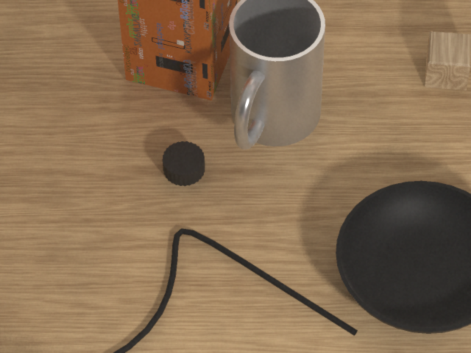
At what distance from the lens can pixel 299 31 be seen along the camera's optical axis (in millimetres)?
1259

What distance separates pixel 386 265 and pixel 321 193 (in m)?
0.079

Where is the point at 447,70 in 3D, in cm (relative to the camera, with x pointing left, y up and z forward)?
(-16.0, 8.0, 128.5)

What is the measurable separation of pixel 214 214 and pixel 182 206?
0.025m

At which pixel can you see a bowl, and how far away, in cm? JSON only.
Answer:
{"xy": [410, 256], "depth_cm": 121.4}

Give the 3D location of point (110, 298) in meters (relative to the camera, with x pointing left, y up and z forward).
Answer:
(0.089, -0.087, 1.201)

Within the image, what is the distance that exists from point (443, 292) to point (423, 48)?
0.736 feet

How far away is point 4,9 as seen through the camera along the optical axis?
1.355 metres

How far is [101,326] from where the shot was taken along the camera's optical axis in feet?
3.900

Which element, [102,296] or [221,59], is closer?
[102,296]

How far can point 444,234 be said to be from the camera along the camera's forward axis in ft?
4.011

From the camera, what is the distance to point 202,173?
1.258 meters

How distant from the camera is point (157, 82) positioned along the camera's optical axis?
51.28 inches

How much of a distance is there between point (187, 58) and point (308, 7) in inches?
4.03

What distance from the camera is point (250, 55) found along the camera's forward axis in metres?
1.196

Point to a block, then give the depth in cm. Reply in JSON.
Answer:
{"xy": [448, 60], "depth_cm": 128.0}

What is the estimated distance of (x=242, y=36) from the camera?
1.252 metres

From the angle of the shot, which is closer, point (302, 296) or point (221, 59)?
point (302, 296)
